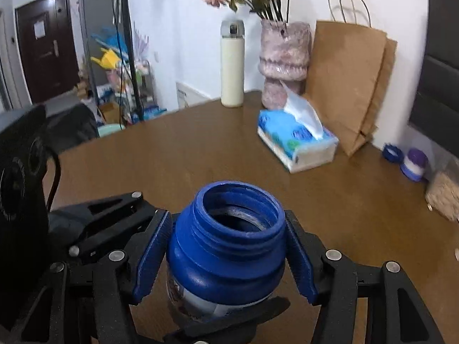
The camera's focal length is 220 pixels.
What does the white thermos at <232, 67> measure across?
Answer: approximately 60mm
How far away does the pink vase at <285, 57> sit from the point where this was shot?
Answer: approximately 455mm
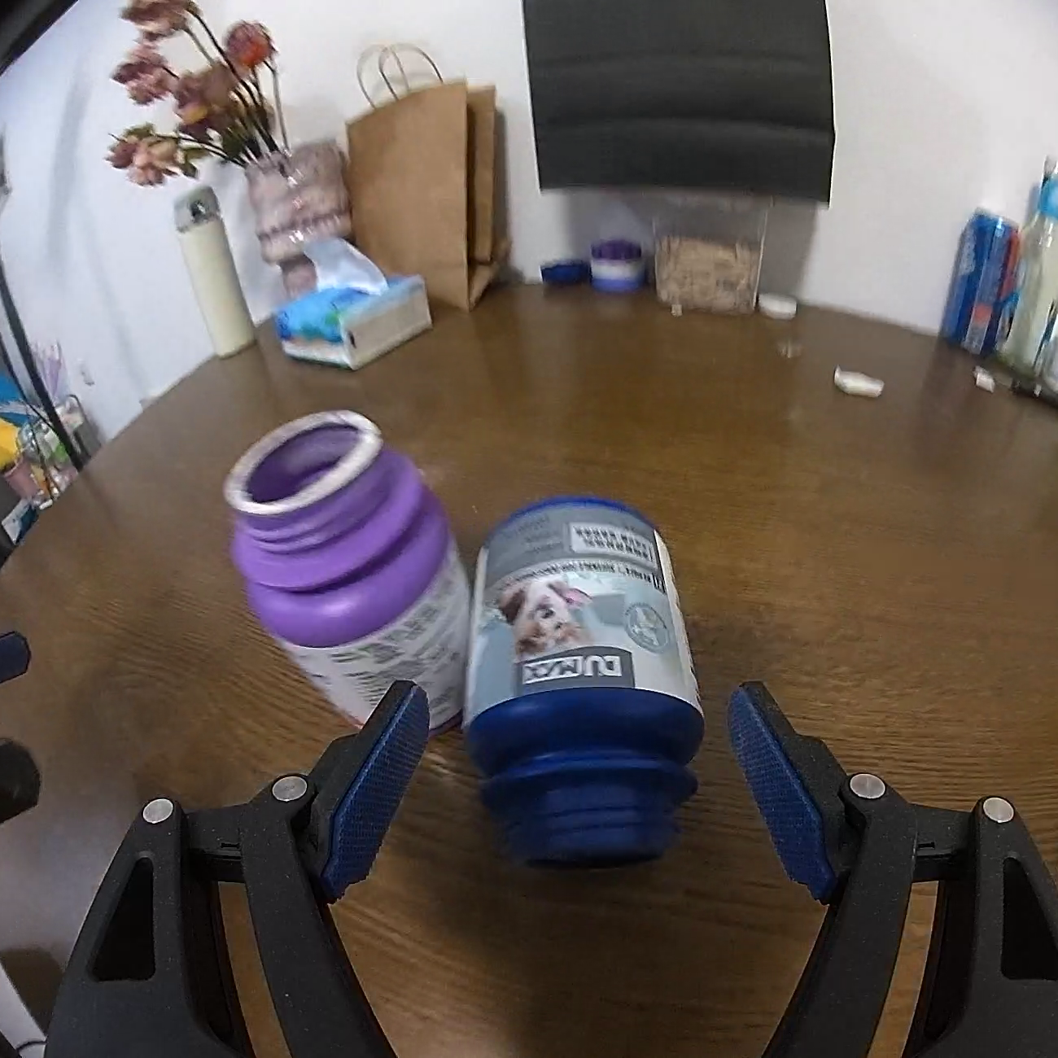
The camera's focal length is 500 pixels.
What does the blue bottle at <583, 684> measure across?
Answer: approximately 58mm
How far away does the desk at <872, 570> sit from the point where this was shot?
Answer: approximately 201mm
